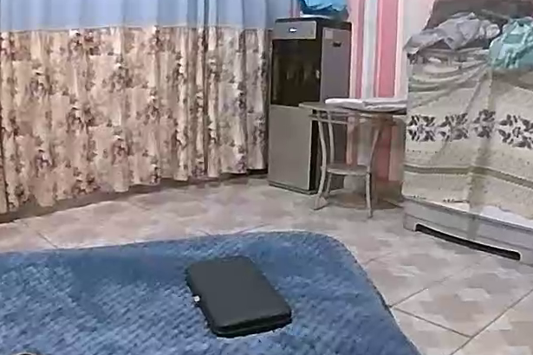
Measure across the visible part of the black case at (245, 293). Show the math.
True size ≈ 8.5 cm
Endpoints: (195, 304), (274, 287)
Apparent size = √((274 − 195)² + (304 − 287)²) = 81 px
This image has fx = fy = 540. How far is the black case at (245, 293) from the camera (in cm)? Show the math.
Depth = focal length × true size ÷ apparent size = 540 × 8.5 ÷ 81 = 56.7 cm
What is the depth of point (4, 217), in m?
2.421
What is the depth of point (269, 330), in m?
0.513
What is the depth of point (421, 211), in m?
2.419
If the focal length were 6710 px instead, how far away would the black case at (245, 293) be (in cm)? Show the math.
Depth = focal length × true size ÷ apparent size = 6710 × 8.5 ÷ 81 = 704.1 cm
